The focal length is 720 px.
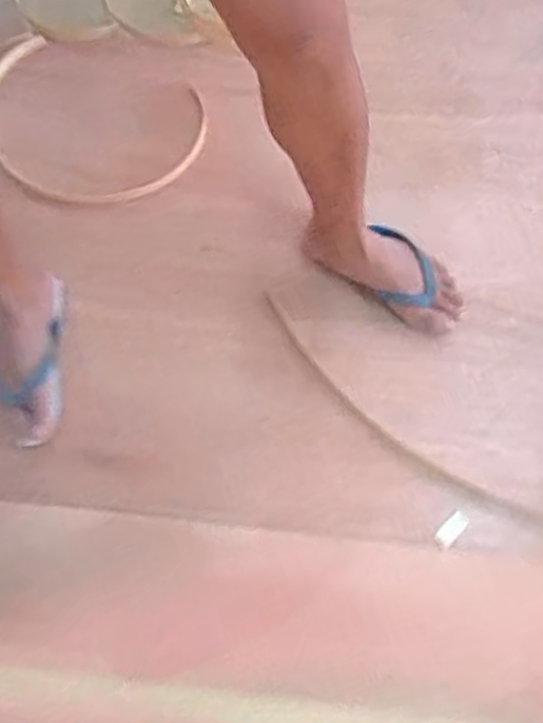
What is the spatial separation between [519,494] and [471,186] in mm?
473

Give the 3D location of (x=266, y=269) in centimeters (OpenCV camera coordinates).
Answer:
(-0.8, -13.4, 103.6)

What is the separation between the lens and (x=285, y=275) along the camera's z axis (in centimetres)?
103.7

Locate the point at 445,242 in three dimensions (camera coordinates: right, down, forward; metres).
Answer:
(0.267, -0.183, 1.103)

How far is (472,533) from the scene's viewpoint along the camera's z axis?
0.94 meters

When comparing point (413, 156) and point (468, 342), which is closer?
point (468, 342)

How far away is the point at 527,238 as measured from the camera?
3.508ft

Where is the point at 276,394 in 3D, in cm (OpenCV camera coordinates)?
(0.7, 4.6, 100.9)

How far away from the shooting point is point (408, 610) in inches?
33.55

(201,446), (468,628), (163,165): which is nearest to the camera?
(468,628)

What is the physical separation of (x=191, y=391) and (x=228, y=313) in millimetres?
125

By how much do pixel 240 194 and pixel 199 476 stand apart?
1.394 ft

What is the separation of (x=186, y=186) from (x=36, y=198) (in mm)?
229

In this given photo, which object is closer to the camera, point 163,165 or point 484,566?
point 484,566

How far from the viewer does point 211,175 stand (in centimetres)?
110.6

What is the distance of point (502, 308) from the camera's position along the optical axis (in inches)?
41.61

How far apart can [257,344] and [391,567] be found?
34.9 cm

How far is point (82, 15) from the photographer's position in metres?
1.21

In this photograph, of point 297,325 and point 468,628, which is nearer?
point 468,628

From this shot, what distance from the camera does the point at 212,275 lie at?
3.459 feet

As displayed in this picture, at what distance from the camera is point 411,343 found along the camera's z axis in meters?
1.04

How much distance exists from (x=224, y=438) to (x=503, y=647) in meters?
0.43

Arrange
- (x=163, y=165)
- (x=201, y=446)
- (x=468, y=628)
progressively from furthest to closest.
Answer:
1. (x=163, y=165)
2. (x=201, y=446)
3. (x=468, y=628)
